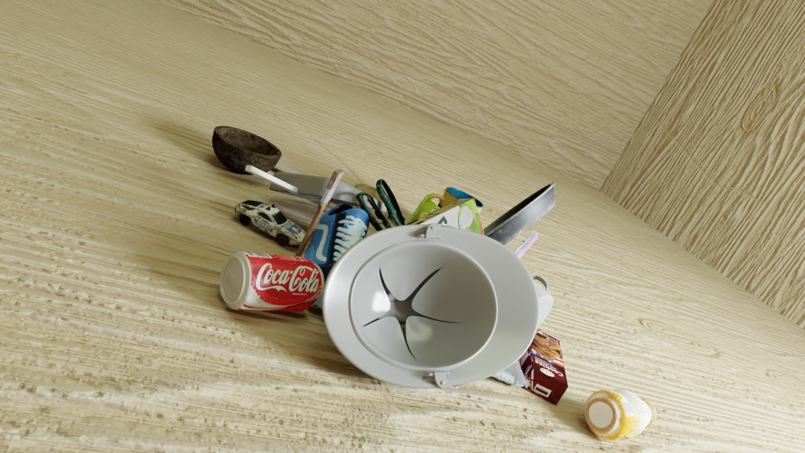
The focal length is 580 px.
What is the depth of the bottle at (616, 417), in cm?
75.5
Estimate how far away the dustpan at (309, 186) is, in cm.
92.1
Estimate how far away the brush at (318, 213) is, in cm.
77.8
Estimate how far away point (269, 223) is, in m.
0.821
